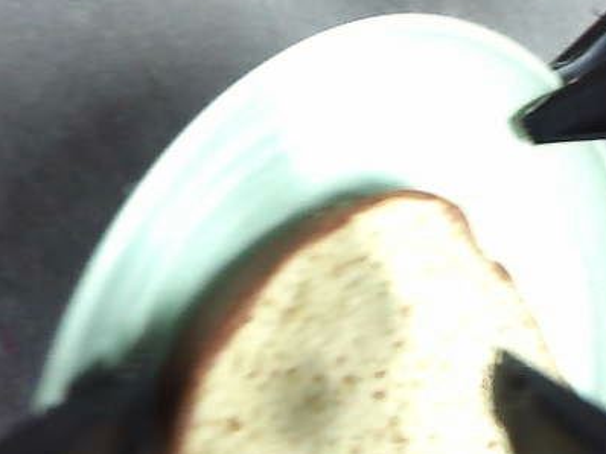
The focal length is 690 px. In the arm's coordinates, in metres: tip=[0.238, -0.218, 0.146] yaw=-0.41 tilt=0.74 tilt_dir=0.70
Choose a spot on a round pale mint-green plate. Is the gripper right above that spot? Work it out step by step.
Round pale mint-green plate: pixel (392, 101)
Where the gripper would land: (323, 371)
Gap right in the picture ~ 0.016 m
Gap up in the picture ~ 0.059 m
Picture right, in the arm's axes = (cos(yaw), sin(yaw)) = (cos(-0.41), sin(-0.41)) = (0.917, -0.399)
Picture up, in the arm's axes = (-sin(yaw), cos(yaw)) = (0.399, 0.917)
Move = gap right * picture right + gap up * picture up = 0.016 * (0.917, -0.399) + 0.059 * (0.399, 0.917) = (0.038, 0.048) m
Goal = tip + move = (0.238, -0.218) + (0.038, 0.048) = (0.276, -0.170) m
Length of the move = sqrt(0.038**2 + 0.048**2) = 0.061 m
Lined up (within 0.02 m)? 0.061 >= 0.02, so no
